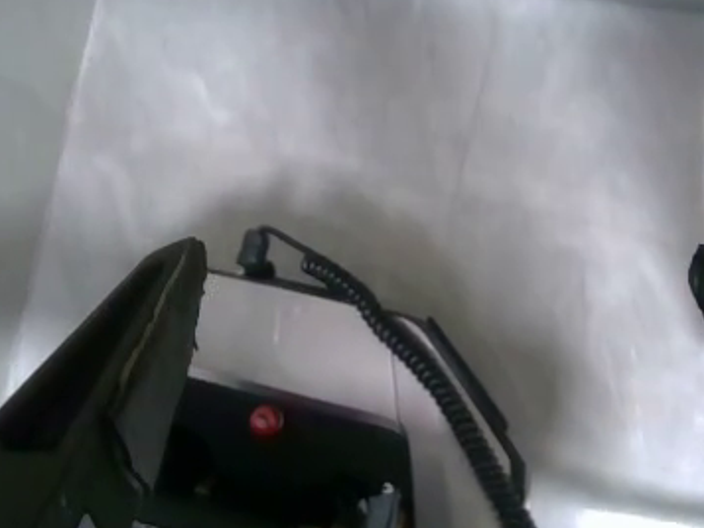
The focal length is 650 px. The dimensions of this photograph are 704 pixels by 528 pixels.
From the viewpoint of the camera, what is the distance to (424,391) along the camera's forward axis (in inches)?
20.84

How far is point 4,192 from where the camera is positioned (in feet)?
2.919

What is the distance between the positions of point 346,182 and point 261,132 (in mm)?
138

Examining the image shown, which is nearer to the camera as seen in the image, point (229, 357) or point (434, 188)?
point (229, 357)

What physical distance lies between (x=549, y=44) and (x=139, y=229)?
1.939 ft

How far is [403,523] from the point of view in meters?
0.529

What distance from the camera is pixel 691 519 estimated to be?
27.19 inches

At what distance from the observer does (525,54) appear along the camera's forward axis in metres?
0.781

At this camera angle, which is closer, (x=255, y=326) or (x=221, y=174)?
(x=255, y=326)

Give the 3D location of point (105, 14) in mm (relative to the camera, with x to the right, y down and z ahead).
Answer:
(-346, -353, 948)

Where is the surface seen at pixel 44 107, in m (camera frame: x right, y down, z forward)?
(-0.416, -0.213, 0.917)

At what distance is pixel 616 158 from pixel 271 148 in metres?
0.435

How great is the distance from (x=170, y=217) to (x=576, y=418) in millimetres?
586

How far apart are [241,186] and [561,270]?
426 mm

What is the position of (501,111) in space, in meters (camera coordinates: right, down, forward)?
(0.183, -0.187, 0.781)

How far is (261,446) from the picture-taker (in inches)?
22.27

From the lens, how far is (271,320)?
1.872ft

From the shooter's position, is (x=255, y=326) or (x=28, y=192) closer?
(x=255, y=326)

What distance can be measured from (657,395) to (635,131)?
0.307m

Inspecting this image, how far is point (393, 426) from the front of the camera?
0.537 m

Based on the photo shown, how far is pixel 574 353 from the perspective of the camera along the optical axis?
73.3 centimetres
